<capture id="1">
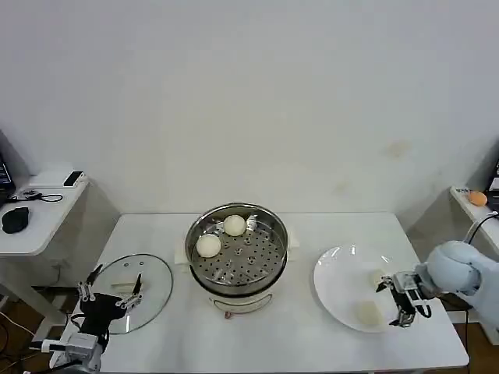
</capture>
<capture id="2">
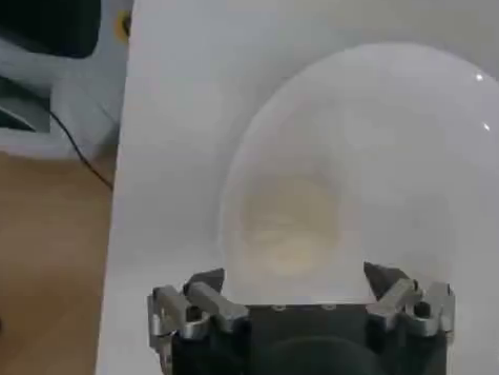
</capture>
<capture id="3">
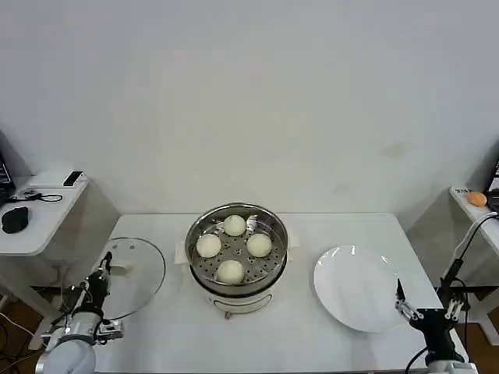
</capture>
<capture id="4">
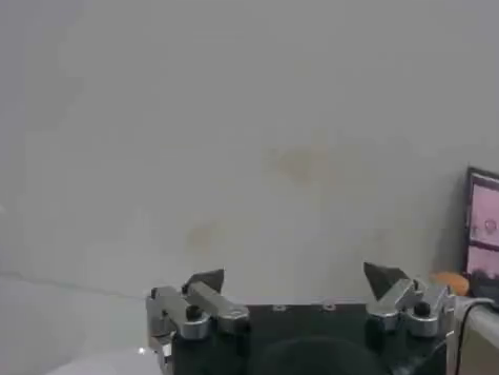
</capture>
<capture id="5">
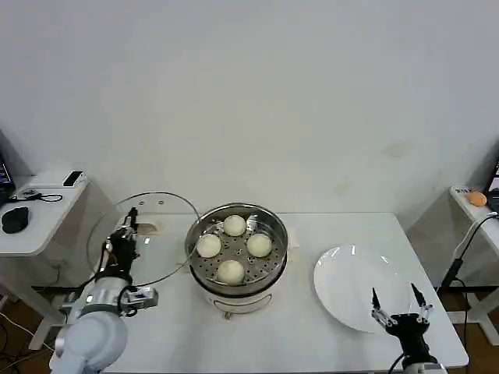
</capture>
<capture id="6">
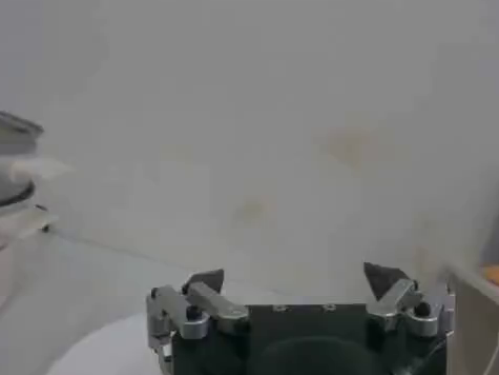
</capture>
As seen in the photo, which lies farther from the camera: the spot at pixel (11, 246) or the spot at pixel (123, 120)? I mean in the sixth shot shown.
The spot at pixel (123, 120).
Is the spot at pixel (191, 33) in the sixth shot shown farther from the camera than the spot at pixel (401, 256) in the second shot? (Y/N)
Y.
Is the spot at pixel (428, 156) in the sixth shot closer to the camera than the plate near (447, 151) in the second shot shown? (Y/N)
N.
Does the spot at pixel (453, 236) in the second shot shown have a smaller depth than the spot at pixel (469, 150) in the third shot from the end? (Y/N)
Y.
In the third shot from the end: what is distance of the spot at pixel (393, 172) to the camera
656 mm.
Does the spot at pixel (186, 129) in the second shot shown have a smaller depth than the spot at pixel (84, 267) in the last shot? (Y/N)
Y.
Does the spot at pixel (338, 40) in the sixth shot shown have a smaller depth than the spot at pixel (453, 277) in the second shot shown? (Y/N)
N.
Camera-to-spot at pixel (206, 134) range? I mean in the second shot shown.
307 mm.
